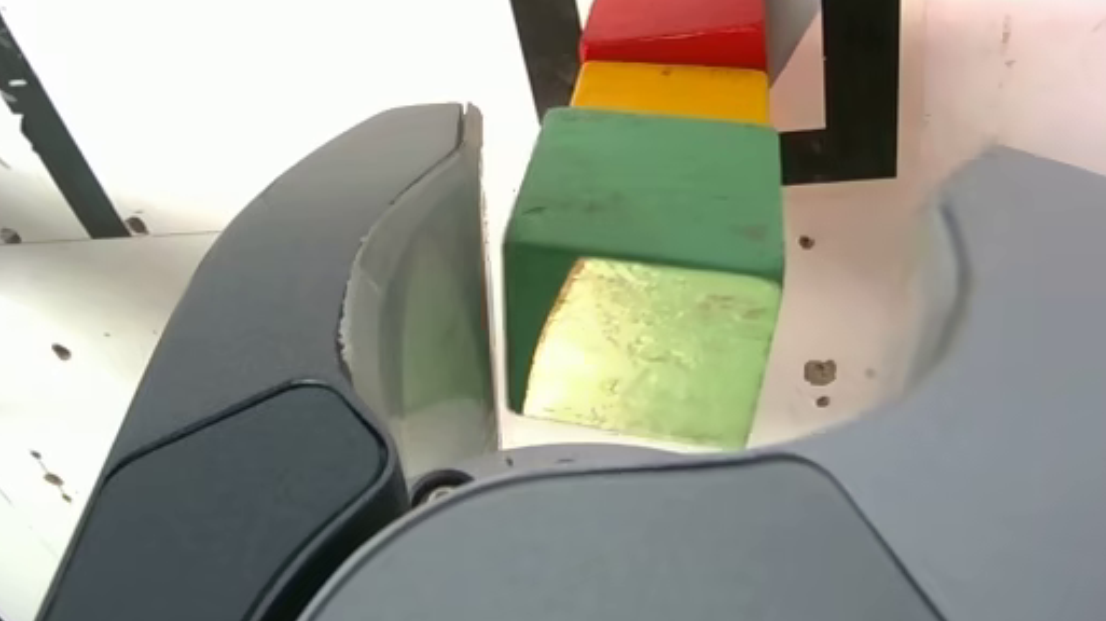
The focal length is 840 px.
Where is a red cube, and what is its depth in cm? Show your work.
Location: (693, 14)
Opposite edges: (589, 15), (764, 15)
Span in the image = 764 - 589 = 175 px
Physical span ~ 4.0 cm
Depth = focal length * physical span / span in the image = 840 * 4.0 / 175 = 19.2 cm
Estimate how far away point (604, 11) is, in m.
0.202
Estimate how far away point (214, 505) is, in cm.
6.5
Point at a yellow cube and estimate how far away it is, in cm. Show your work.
Location: (703, 93)
Opposite edges: (578, 82), (767, 97)
Span in the image = sqrt((767 - 578)**2 + (97 - 82)**2) = 190 px
Physical span ~ 3.9 cm
Depth = focal length * physical span / span in the image = 840 * 3.9 / 190 = 17.2 cm
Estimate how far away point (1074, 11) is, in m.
0.197
